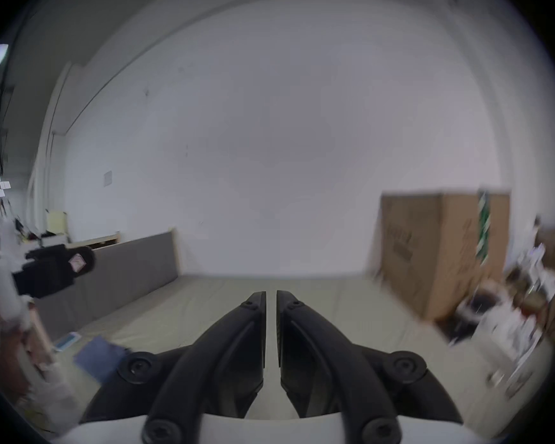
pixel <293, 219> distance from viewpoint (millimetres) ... 1161
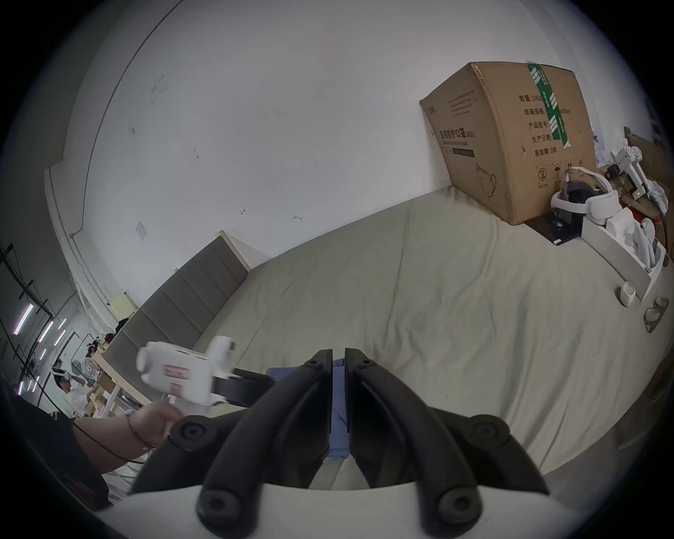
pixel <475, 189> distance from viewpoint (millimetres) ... 653
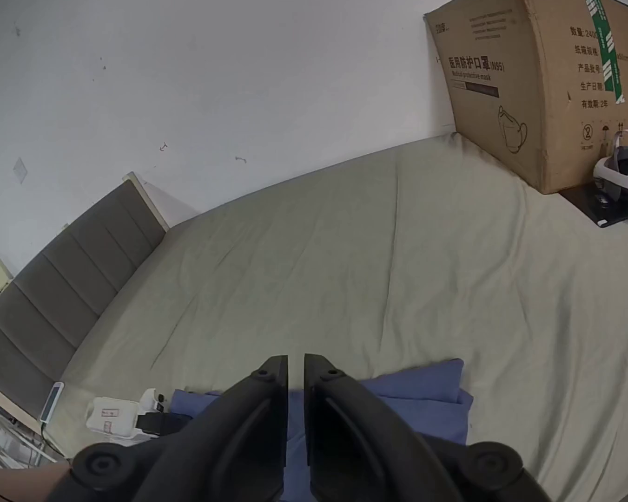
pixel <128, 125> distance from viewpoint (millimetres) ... 984
